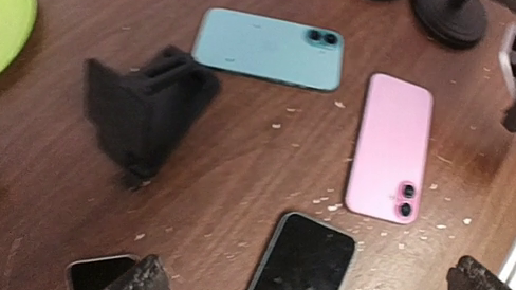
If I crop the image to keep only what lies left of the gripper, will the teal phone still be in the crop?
Yes.
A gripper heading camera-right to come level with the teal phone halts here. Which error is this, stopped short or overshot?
Overshot.
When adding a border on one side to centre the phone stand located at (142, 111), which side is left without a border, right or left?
Right.
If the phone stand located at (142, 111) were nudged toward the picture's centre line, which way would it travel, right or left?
Right.
